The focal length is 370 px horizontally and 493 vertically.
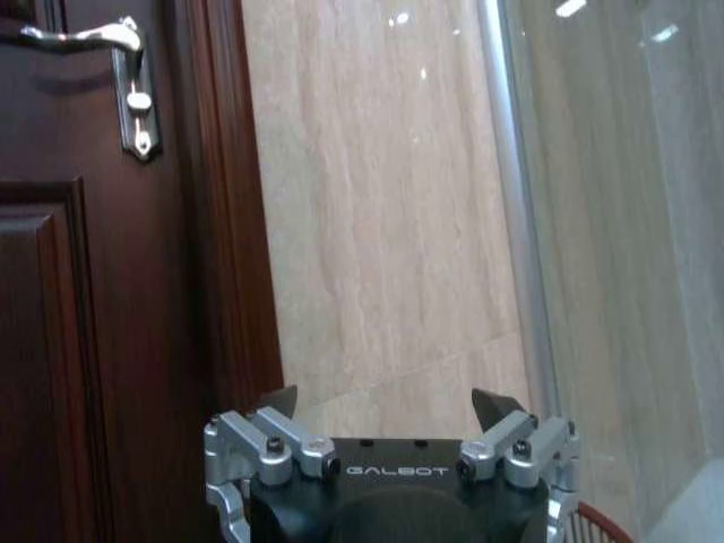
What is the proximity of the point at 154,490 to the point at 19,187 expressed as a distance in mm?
308

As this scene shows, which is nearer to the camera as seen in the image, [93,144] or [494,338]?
[93,144]

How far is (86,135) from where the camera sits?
17.89 inches

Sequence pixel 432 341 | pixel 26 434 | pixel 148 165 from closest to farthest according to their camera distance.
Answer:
1. pixel 26 434
2. pixel 148 165
3. pixel 432 341

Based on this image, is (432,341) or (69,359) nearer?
(69,359)

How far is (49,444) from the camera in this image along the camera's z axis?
413 millimetres

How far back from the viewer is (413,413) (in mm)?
567

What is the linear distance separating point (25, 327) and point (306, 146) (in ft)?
1.188

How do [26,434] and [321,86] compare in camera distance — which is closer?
[26,434]

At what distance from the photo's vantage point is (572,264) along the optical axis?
0.668 m

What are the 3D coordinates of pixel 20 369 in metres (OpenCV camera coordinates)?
(-0.382, 0.079, 0.405)

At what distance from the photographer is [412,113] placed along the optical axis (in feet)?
2.051

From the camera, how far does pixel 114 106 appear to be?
473mm

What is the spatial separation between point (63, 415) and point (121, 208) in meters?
0.194

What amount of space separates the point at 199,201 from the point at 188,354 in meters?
0.154

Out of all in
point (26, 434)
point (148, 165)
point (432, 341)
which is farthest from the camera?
point (432, 341)

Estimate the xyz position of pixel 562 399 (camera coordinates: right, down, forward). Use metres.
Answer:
(0.368, 0.176, 0.682)

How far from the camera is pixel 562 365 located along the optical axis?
68.2cm

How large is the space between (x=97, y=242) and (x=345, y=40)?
402mm

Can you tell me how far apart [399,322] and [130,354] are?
36.5cm

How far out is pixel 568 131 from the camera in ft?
2.232

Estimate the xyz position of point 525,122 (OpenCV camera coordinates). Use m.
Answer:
(0.312, -0.223, 0.716)

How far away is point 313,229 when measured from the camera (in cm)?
50.7
